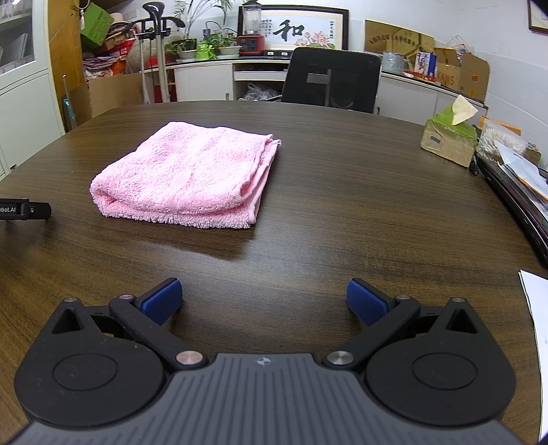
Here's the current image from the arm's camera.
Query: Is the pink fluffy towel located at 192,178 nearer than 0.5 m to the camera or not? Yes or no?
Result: Yes
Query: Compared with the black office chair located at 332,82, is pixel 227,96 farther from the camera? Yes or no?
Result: Yes
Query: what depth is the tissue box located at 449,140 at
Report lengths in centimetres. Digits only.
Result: 31.3
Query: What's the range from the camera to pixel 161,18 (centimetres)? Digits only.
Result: 101.0
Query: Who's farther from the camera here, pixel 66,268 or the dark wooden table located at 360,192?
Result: dark wooden table located at 360,192
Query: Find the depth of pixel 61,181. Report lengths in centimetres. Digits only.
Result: 27.5
